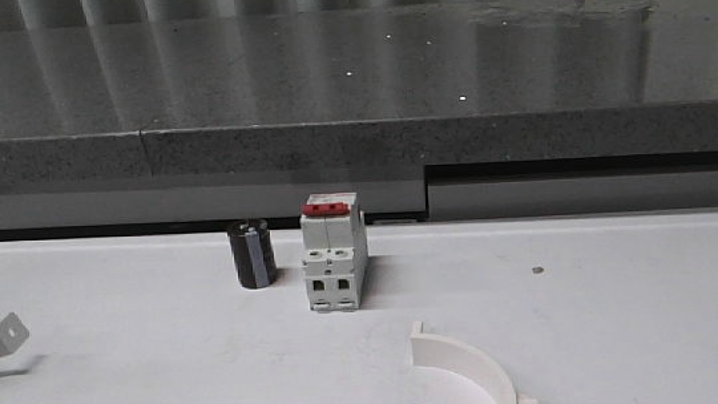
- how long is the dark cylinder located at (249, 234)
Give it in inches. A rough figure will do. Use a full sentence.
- Taking its longest dimension, the dark cylinder located at (249, 234) measures about 2 inches.
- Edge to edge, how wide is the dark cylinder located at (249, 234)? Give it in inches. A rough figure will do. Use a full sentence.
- The width of the dark cylinder located at (249, 234) is 1 inch.
